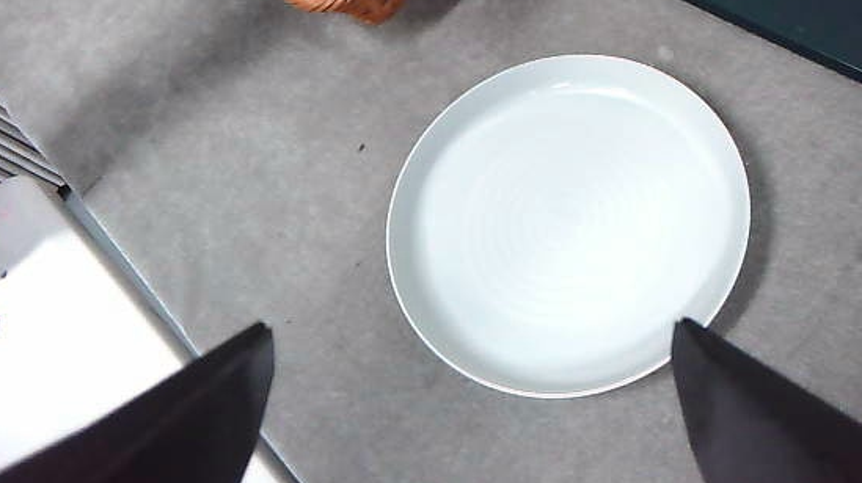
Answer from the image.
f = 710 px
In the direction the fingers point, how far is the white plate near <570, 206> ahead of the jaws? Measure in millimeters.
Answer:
236 mm.
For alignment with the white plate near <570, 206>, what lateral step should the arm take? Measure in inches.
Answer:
2.0 in to the right.
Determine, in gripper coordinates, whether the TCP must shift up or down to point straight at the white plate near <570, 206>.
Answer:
Down.
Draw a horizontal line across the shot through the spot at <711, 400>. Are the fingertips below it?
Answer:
No.
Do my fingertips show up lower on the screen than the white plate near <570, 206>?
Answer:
Yes.
